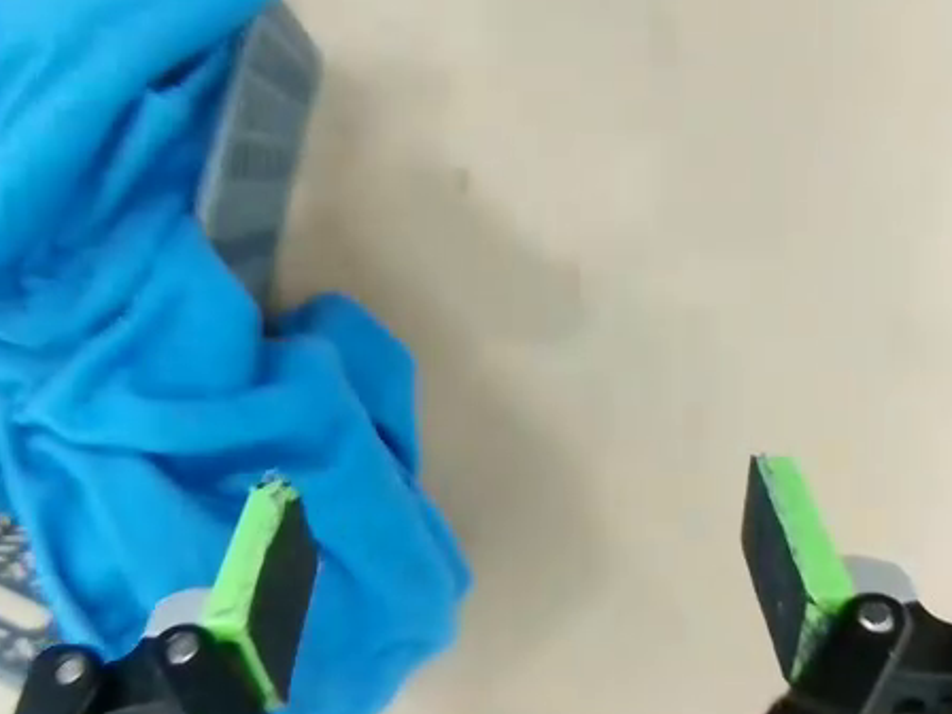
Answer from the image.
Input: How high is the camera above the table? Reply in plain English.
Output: The camera is at 35.1 centimeters.
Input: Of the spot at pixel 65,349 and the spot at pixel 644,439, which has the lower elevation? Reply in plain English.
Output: The spot at pixel 644,439 is lower.
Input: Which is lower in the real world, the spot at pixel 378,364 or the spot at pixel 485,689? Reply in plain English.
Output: It's the spot at pixel 485,689.
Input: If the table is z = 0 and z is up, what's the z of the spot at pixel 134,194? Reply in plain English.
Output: Its height is 13.9 centimeters.
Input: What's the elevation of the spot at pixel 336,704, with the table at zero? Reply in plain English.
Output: It's 12.9 centimeters up.
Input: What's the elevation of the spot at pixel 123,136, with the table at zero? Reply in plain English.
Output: It's 14.8 centimeters up.
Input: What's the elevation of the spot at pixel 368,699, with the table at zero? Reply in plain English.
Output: Its height is 12.3 centimeters.
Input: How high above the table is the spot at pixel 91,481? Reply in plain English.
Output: It's 15.2 centimeters up.
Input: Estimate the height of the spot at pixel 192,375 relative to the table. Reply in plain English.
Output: Its height is 14.2 centimeters.
